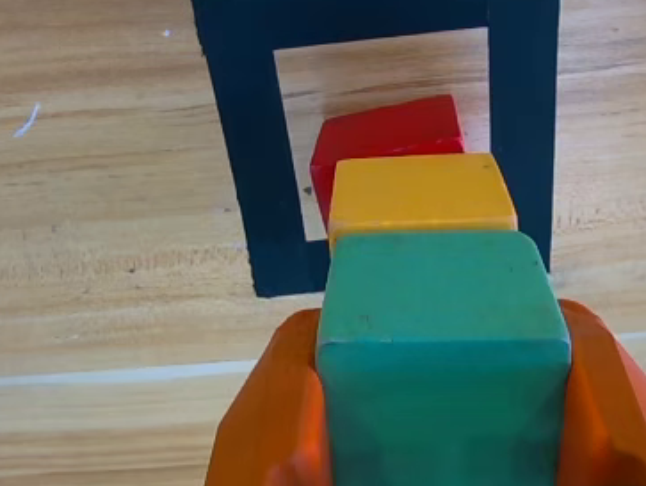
Question: Point to the yellow cube.
Answer: (420, 194)

Question: Which sits in front relative to the camera, the point at (116, 403) or the point at (417, 45)?
Answer: point at (417, 45)

Question: Determine the distance from the green cube at (440, 367) to the point at (134, 52). Use centimetres. No need to be exact. Digits only.
Answer: 15

Question: Given the black tape square at (525, 89) and the point at (278, 445), return the one closer to the camera.
Answer: point at (278, 445)

Question: Is the point at (18, 246) at less than 40 cm from the camera? Yes or no?
Answer: yes

